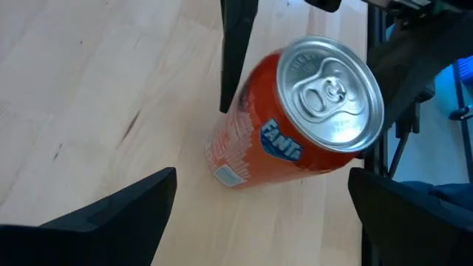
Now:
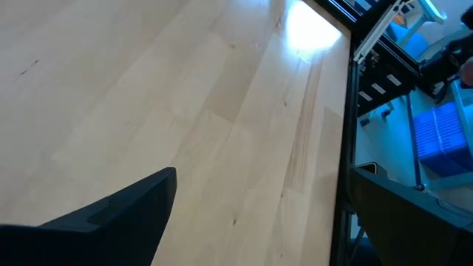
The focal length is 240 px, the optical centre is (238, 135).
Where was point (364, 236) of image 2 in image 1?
[406, 147]
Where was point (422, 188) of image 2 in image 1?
[466, 111]
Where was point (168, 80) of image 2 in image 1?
out of view
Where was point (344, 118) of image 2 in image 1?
[367, 16]
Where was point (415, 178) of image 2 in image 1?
[457, 101]
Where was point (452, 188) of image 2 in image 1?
out of view
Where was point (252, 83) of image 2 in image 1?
out of view
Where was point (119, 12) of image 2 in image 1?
out of view
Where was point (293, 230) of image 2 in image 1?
hidden
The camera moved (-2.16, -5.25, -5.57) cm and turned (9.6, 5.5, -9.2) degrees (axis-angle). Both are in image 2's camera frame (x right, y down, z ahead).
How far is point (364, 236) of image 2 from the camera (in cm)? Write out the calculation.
Match in image 1: (406, 147)
Lens distortion: small
With the camera's turn undone = (406, 147) rotated by (-9.6, -5.5, 9.2) degrees = (371, 210)
Shift in y = 210 - 236 = -26 px
Pixels from centre = 210 - 135 = 75 px
Depth = (focal length × move down - pixels from centre × move ahead) / shift = (240 × (-5.25) - 75 × (-5.57)) / (-26) = (-1260 - (-417.75)) / (-26) = -842.25 / (-26) = 32.4 cm
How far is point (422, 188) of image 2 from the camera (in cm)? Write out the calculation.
Match in image 1: (466, 111)
Lens distortion: small
With the camera's turn undone = (466, 111) rotated by (-9.6, -5.5, 9.2) degrees = (425, 184)
Shift in y = 184 - 188 = -4 px, too small to triangulate
Estimated depth ≈ 196.7 cm
